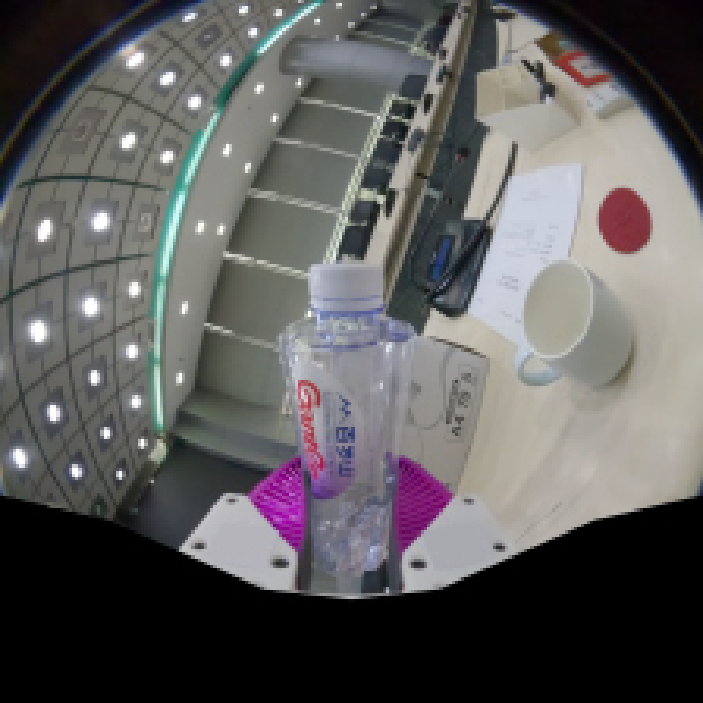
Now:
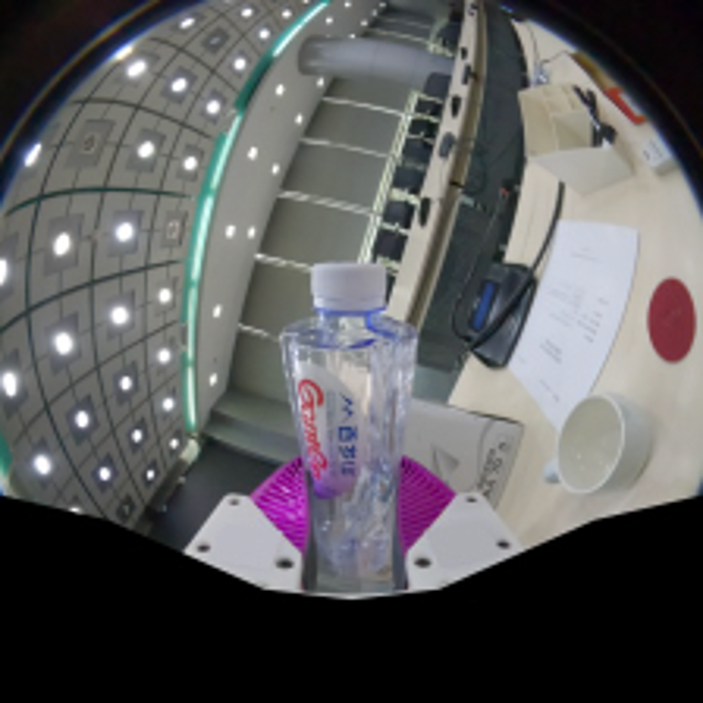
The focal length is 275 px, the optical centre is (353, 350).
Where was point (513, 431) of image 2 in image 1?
[477, 363]
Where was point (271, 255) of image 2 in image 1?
[240, 254]
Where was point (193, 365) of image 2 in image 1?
[159, 363]
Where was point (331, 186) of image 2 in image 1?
[300, 186]
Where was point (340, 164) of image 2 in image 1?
[311, 164]
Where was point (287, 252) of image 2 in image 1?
[255, 251]
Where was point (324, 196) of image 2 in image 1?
[296, 196]
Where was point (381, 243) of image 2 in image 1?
[347, 241]
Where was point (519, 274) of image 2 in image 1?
[473, 226]
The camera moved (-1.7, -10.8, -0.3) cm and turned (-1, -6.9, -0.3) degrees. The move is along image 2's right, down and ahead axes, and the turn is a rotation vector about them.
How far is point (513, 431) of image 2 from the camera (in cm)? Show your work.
In image 1: (477, 363)
Lens distortion: too large to triangulate
Depth by eye ≈ 34.6 cm
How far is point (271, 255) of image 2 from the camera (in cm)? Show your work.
In image 1: (240, 254)
Lens distortion: too large to triangulate
Depth by eye ≈ 487.4 cm
